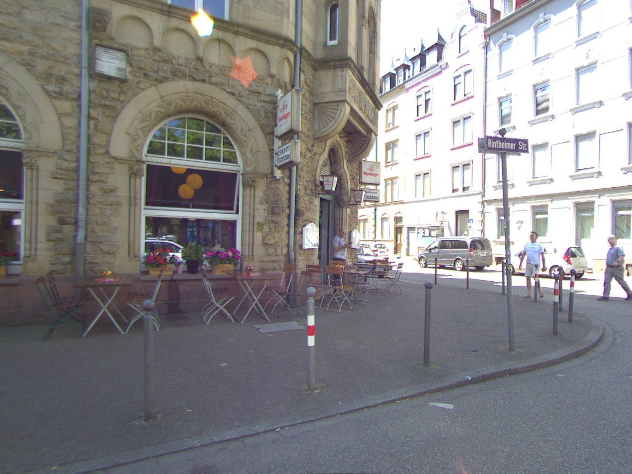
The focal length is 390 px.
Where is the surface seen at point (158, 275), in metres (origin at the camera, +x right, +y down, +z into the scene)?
(-2.46, 0.58, 6.32)

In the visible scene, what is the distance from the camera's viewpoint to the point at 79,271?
6.60m

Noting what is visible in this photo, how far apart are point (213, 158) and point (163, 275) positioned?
2.39 m

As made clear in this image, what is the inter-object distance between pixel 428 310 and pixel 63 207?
6.80 m

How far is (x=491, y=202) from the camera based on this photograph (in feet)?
83.9

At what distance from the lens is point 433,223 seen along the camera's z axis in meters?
31.1

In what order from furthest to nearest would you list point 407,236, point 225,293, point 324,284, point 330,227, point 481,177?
point 407,236, point 481,177, point 330,227, point 324,284, point 225,293

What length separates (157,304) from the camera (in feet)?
23.4

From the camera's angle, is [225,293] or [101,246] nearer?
[101,246]

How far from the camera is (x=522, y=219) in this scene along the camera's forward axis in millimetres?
23502

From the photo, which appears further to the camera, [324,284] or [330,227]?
[330,227]

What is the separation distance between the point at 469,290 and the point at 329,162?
18.2 ft

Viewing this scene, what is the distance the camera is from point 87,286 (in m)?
6.64

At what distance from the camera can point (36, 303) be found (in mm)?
6419

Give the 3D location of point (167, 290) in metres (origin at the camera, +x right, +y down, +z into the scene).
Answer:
(-2.64, 0.92, 7.15)

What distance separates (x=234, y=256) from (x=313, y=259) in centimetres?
227

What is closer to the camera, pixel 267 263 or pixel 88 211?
pixel 88 211

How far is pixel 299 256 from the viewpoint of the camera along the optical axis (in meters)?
8.62

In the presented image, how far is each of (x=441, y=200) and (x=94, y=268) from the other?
1061 inches

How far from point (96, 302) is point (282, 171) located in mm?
4043

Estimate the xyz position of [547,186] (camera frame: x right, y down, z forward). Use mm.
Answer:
(13604, -2868, 21973)

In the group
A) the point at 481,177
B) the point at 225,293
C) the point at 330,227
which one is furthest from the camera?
the point at 481,177

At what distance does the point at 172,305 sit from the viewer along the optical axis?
23.6ft
